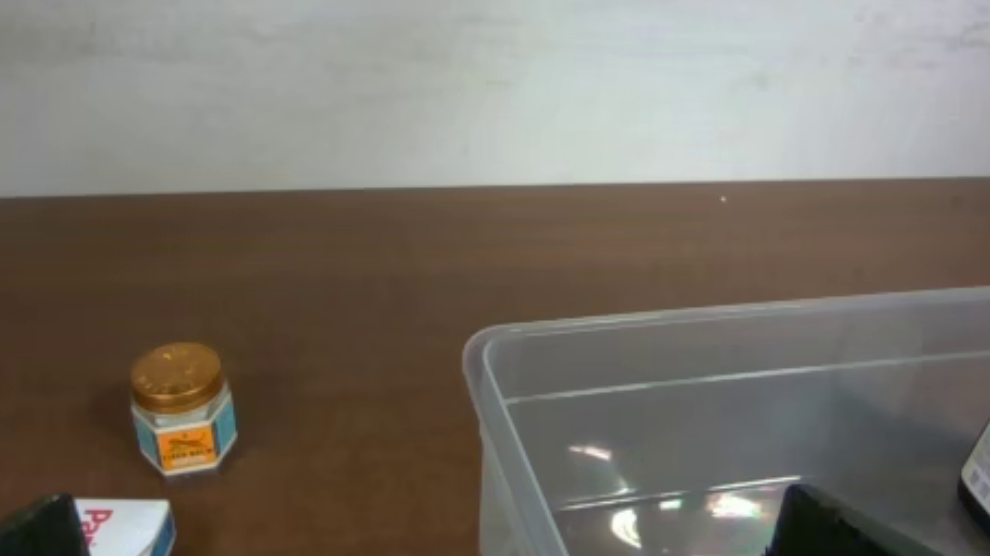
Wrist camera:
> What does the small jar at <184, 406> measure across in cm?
4.2 cm
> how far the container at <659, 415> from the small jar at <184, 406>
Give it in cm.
20.3 cm
